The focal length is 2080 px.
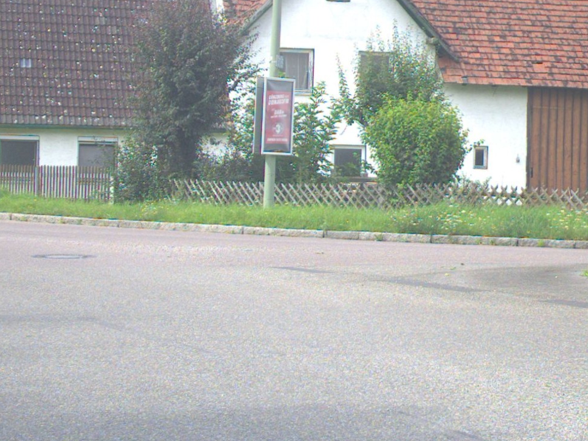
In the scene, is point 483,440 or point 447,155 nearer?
point 483,440

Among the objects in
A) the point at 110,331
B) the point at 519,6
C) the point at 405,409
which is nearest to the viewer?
the point at 405,409

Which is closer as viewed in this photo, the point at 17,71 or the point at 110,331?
the point at 110,331

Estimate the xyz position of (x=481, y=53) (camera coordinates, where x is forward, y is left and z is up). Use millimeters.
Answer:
(57680, -5220, 4621)

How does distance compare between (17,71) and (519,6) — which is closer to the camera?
(17,71)

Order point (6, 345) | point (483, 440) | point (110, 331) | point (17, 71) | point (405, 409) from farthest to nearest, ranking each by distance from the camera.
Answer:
point (17, 71), point (110, 331), point (6, 345), point (405, 409), point (483, 440)

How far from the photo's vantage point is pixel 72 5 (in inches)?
2263

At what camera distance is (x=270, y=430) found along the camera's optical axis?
10442 millimetres

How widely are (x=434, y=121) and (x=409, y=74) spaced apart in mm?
8170

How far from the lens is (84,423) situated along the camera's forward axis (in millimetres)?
10672

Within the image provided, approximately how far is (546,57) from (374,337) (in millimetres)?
44070

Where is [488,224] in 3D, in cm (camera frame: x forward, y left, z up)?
(3058, -286, -5)

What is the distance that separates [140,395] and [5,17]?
45.9m

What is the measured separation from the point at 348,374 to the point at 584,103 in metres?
46.4

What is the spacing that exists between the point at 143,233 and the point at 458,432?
20.0m

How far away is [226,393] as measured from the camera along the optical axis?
38.9 ft

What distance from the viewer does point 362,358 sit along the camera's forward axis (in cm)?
1373

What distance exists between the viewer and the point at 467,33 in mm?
58209

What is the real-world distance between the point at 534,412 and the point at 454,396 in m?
0.77

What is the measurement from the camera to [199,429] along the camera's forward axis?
10491 millimetres

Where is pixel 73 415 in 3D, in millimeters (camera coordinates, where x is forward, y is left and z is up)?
(11102, 1162, -1021)

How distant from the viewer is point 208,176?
4162 cm

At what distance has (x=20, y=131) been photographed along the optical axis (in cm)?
5502
